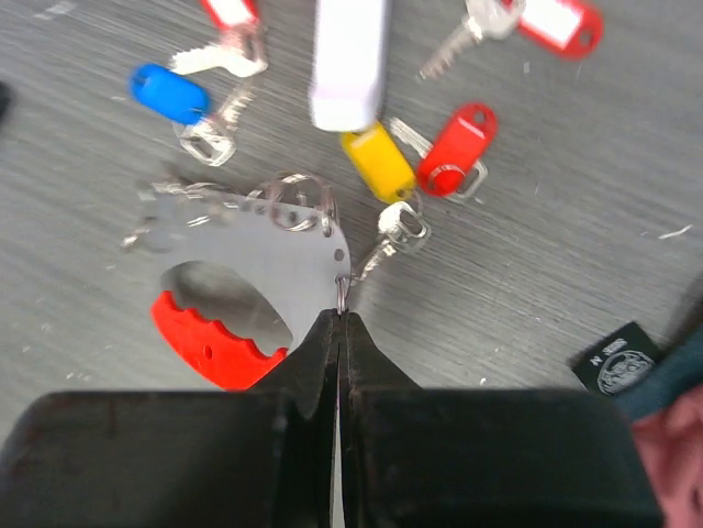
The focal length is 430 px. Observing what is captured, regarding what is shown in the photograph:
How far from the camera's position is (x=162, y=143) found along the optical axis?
0.775 ft

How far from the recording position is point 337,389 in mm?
85

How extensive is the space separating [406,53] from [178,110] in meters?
0.121

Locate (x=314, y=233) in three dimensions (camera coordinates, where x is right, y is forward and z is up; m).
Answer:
(-0.014, 0.193, 0.016)

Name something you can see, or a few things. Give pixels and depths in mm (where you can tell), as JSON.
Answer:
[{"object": "glossy red wavy-edged grip", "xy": [210, 347], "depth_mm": 198}, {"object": "keyring", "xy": [276, 248]}, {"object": "small black label", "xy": [615, 354], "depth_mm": 201}]

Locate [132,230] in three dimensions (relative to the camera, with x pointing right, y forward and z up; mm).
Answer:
(-123, 247, 22)

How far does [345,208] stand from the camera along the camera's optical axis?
0.726 ft

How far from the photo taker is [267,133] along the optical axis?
0.224 meters

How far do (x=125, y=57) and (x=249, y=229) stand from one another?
0.406ft

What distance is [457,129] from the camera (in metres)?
0.203

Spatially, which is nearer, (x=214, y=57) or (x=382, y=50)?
(x=382, y=50)

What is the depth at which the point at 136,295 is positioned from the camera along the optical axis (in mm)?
251

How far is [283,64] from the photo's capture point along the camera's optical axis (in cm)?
21.8

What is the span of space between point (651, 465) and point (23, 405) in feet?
1.164

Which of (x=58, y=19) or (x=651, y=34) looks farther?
(x=58, y=19)

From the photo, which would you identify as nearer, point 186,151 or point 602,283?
point 602,283

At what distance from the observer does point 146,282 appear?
249 millimetres

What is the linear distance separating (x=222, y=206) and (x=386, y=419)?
0.200m
